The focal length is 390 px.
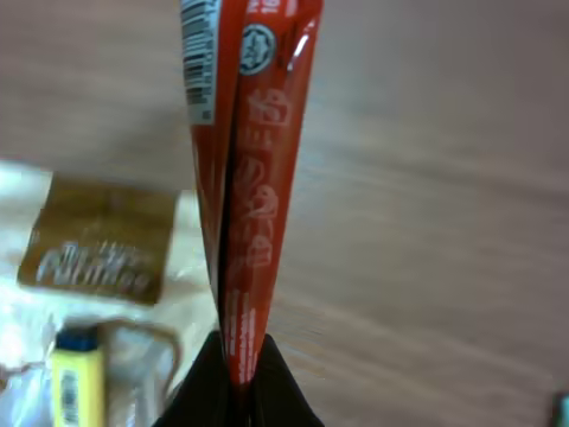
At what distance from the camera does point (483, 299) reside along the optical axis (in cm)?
25.8

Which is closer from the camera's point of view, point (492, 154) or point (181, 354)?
point (181, 354)

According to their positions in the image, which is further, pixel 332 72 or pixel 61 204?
pixel 332 72

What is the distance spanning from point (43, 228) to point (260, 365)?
0.158m

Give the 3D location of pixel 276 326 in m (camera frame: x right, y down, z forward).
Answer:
(-0.005, 0.068, 0.231)

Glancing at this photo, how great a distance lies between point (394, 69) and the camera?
0.751 ft

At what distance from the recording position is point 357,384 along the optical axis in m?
0.246

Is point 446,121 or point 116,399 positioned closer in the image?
point 116,399

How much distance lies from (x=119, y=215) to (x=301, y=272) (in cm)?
10.8

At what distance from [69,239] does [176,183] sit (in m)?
0.062

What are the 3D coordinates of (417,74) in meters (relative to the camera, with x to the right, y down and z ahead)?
(0.077, -0.081, 0.232)

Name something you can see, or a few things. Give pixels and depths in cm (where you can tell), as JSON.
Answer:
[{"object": "thin red packet", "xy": [249, 178], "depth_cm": 6.8}, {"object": "barcode", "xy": [198, 59]}]

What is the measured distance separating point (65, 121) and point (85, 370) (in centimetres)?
12.8

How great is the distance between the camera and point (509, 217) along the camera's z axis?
0.836 ft

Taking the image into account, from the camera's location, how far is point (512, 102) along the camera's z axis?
0.247 m

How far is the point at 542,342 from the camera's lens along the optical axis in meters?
0.270

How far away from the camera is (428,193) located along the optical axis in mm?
242

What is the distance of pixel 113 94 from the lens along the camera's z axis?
0.197 m
